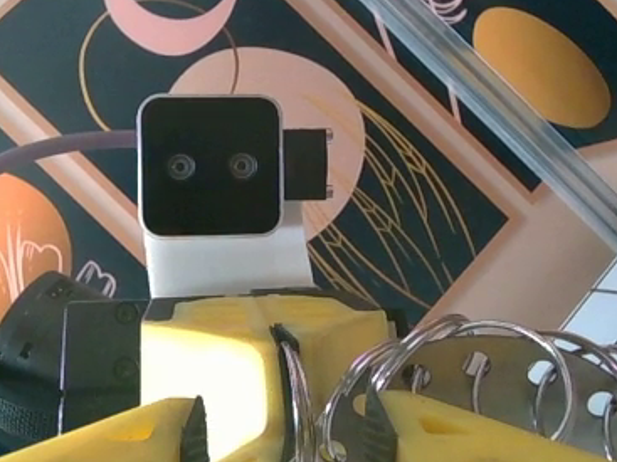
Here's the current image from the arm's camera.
Between pixel (x=274, y=136) and pixel (x=76, y=190), the one that lies farther from the camera is pixel (x=76, y=190).
As far as I can tell, pixel (x=506, y=59) is 30 in from the camera.
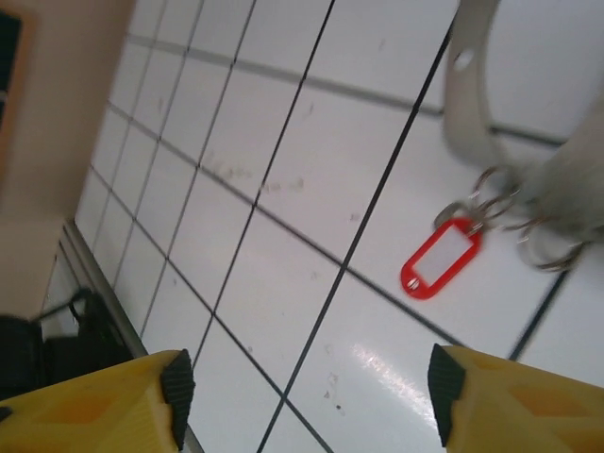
Between the red tag located at (x=443, y=258) and pixel (x=130, y=240), the one that lies farther from the camera is pixel (x=130, y=240).
As far as I can tell, pixel (x=564, y=356) is 6 in from the camera.
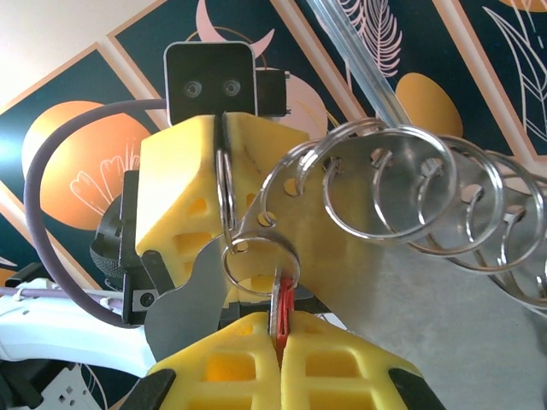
Between the key located at (x=281, y=310) and pixel (x=108, y=38), the one that lies farther from the camera is pixel (x=108, y=38).
As far as I can tell, pixel (x=295, y=213) is 3 in from the camera.
